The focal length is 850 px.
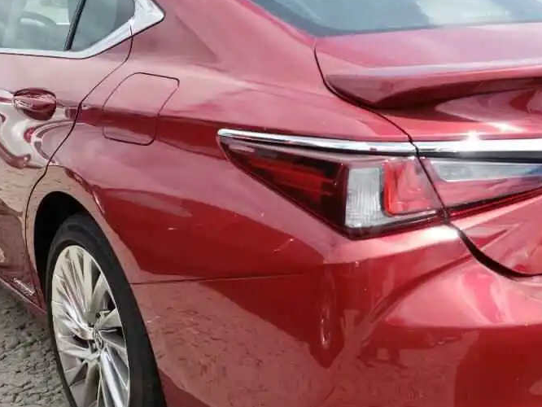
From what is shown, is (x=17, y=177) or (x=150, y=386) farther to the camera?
(x=17, y=177)

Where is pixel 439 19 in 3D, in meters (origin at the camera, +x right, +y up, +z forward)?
(0.43, 0.47, 2.18)

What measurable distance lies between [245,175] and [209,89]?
0.29 m

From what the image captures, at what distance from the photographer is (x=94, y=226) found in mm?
2294

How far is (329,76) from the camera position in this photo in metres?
1.78

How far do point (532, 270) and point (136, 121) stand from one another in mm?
1023

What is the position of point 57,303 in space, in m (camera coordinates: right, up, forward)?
(-0.65, -0.30, 2.62)

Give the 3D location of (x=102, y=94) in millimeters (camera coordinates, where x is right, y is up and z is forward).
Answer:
(-443, 287, 2288)

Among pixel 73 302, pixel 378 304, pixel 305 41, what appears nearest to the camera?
pixel 378 304

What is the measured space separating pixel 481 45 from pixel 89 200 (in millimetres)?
1061

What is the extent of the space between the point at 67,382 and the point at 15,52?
111cm

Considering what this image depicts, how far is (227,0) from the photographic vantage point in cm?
216

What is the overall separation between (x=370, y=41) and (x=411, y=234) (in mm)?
568

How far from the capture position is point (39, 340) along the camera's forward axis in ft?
10.9

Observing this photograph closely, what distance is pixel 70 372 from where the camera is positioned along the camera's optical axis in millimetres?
2611

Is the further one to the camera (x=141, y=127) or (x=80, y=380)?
(x=80, y=380)

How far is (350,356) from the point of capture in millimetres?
1599

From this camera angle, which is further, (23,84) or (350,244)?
(23,84)

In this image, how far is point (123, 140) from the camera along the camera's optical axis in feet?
7.08

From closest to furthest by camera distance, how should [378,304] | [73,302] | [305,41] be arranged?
[378,304], [305,41], [73,302]

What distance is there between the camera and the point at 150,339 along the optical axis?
6.94 feet

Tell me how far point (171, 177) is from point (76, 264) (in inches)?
25.0

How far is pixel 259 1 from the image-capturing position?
2151 millimetres
